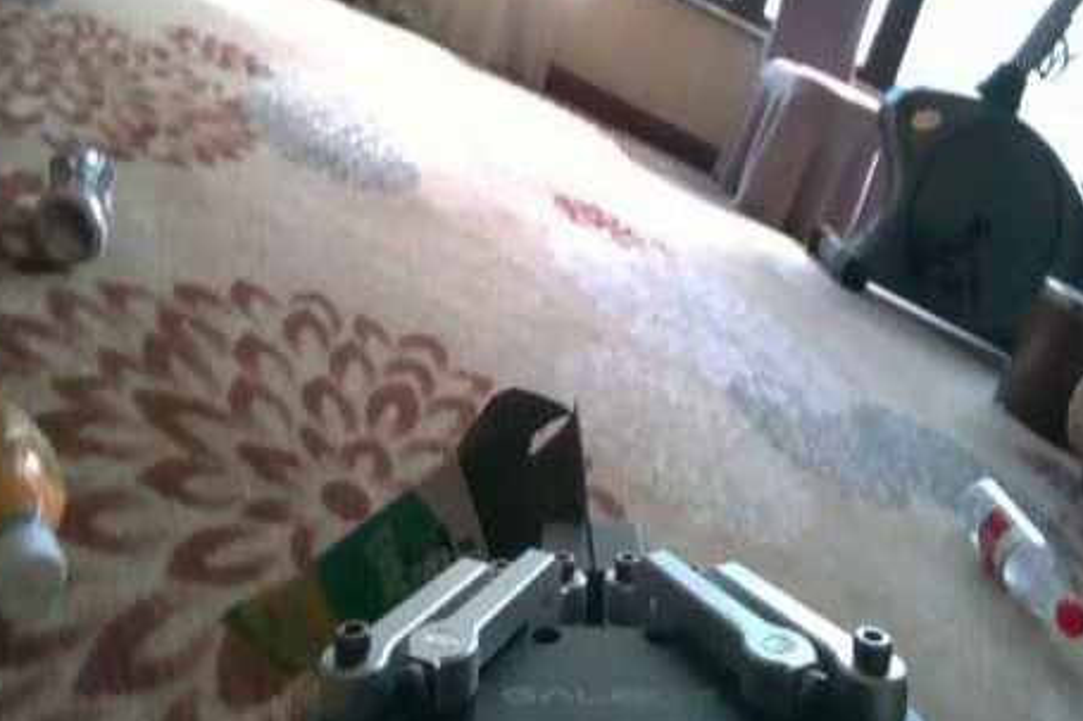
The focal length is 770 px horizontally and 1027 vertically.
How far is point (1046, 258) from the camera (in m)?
2.351
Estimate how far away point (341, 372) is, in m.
0.719
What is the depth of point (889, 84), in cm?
319.5
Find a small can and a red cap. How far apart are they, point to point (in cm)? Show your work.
Small can: at (72, 217), depth ≈ 66.2 cm
Red cap: at (1072, 619), depth ≈ 85.4 cm
Difference across the image ≈ 104.6 cm
Depth difference = 85.4 - 66.2 = 19.2 cm
Straight-line distance = √(difference across the image² + depth difference²) = √(104.6² + 19.2²) = 106.3 cm
